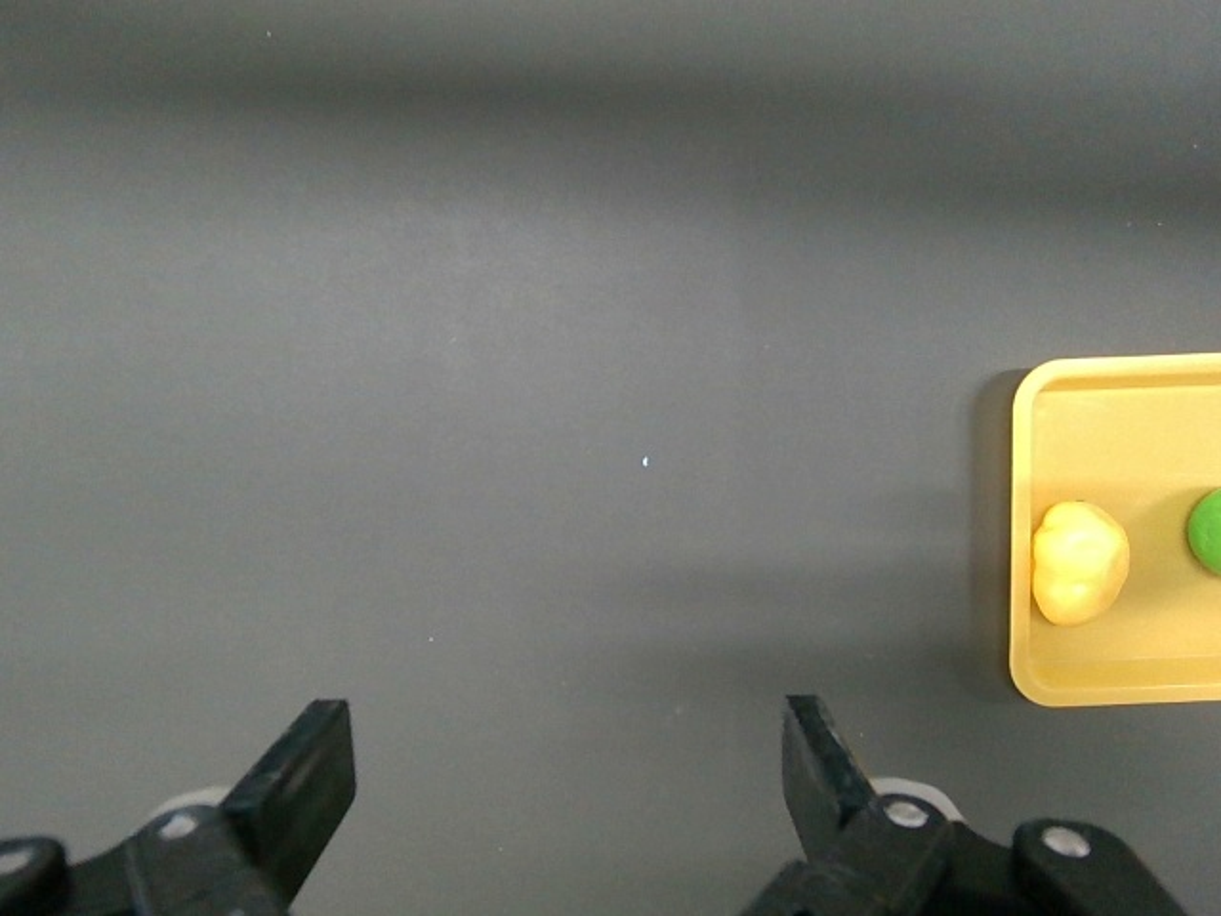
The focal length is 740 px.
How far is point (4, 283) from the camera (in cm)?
55.5
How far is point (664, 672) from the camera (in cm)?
58.6
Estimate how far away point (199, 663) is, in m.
0.58
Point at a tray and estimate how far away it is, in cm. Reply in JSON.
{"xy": [1117, 434], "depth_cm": 56.7}
